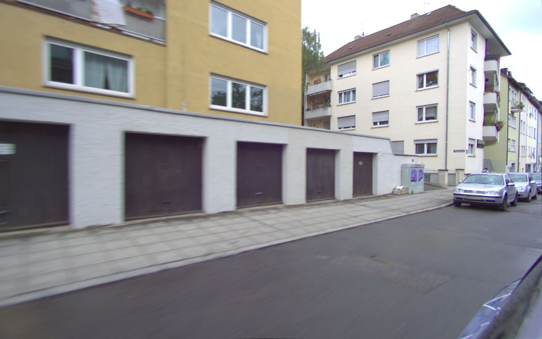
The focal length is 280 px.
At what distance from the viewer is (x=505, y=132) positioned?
108ft

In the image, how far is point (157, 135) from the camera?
7128mm

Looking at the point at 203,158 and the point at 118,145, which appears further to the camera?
the point at 203,158

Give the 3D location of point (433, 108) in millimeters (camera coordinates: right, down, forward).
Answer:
(14854, -5002, 25095)

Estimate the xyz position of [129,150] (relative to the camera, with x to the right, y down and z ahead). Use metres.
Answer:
(-3.30, -0.36, 6.73)

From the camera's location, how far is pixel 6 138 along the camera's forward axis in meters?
5.34

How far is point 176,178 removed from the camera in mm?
7459

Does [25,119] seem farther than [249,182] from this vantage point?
No

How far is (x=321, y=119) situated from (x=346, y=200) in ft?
82.6

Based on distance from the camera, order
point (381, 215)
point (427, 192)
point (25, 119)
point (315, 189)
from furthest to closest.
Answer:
point (427, 192), point (315, 189), point (381, 215), point (25, 119)

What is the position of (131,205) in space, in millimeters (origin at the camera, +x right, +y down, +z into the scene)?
(-3283, 918, 6750)

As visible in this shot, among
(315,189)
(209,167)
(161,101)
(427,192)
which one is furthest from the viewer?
(427,192)

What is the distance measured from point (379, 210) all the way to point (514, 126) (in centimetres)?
3628

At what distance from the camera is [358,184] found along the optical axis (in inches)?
516

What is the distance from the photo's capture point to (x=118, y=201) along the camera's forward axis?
250 inches

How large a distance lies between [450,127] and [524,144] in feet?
77.3

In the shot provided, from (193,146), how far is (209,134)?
0.56 meters

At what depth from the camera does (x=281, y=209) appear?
30.1 feet

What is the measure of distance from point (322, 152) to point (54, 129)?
867 cm

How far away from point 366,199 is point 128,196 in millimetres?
9426

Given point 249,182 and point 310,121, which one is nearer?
point 249,182

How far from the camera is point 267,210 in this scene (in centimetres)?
887

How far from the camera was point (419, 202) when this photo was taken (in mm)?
11816
